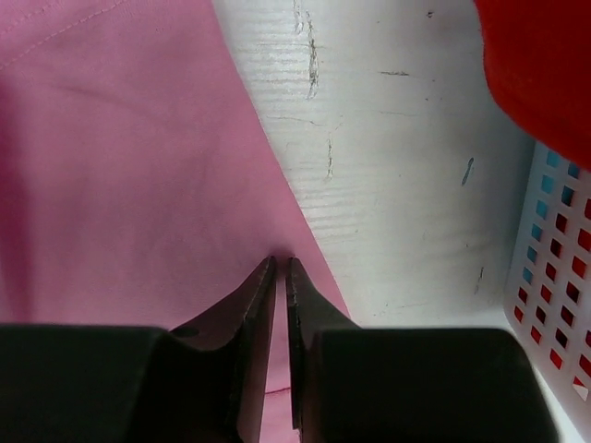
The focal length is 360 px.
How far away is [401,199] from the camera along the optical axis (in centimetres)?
15.2

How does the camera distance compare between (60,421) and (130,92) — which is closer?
(60,421)

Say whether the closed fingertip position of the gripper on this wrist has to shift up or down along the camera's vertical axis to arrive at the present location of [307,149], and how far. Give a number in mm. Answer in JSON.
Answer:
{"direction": "up", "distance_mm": 46}

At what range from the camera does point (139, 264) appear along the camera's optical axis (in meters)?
0.141

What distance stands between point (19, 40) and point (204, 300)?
0.106 meters

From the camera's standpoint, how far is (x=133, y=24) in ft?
0.354

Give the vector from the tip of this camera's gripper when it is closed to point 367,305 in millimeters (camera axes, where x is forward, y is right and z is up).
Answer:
(21, 40, -21)

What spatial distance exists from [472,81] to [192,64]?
0.344 feet

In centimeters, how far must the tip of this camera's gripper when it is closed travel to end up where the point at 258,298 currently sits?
4.6

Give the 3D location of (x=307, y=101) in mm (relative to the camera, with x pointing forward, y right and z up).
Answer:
(128, 4, 44)

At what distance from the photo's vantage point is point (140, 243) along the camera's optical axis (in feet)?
0.451

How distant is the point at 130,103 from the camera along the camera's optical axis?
0.118 metres

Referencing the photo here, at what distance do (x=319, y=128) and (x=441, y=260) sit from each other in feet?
0.288

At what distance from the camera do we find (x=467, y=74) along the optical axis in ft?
0.452

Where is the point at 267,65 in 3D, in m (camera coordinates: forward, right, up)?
(0.121, -0.010, 0.054)

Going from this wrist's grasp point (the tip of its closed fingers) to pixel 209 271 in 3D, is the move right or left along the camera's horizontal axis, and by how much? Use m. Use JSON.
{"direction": "left", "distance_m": 0.029}

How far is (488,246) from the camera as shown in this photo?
173 mm

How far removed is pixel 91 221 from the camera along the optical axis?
0.429ft

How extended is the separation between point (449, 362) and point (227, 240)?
4.65 inches

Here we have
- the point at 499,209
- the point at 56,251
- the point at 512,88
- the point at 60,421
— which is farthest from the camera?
the point at 499,209

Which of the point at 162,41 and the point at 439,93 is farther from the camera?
the point at 439,93

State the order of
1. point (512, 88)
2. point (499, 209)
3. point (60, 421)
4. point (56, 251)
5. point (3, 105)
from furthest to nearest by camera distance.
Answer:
point (499, 209), point (56, 251), point (3, 105), point (512, 88), point (60, 421)

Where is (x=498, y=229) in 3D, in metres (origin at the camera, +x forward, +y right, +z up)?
(0.171, 0.096, -0.001)

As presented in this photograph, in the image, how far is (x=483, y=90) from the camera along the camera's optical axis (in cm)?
14.2

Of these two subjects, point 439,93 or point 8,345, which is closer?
point 8,345

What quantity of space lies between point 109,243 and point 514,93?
0.453ft
